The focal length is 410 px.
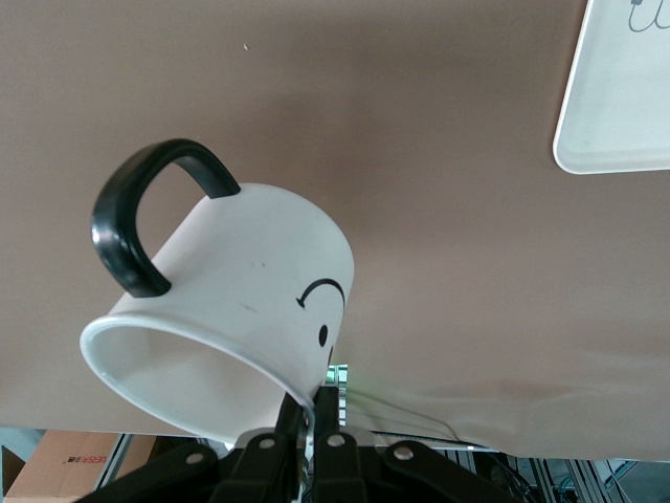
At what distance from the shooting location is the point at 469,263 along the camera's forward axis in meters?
0.484

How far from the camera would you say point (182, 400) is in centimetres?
18.9

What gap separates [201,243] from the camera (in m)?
0.150

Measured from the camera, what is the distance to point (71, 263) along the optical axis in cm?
51.1

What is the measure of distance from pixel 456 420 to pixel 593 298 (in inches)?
12.95

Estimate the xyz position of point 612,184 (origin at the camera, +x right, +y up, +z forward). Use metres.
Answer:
(0.281, 0.073, 0.411)

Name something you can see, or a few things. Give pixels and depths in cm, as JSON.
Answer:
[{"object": "white smiley cup", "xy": [251, 284], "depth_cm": 13.9}, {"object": "tray", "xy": [618, 105], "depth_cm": 36.0}]

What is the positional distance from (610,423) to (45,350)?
94.5 centimetres

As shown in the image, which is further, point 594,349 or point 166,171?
point 594,349

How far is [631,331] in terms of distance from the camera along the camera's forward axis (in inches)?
21.48

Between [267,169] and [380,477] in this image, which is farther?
[267,169]

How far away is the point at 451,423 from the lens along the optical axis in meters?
0.717

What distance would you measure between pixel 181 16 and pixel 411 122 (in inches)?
8.51

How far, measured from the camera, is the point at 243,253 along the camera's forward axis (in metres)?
0.147

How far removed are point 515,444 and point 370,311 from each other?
45.3 centimetres

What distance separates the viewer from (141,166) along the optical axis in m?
0.126

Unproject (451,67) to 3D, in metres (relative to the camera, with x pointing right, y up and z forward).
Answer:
(0.098, 0.162, 0.348)

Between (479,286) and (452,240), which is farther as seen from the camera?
(479,286)
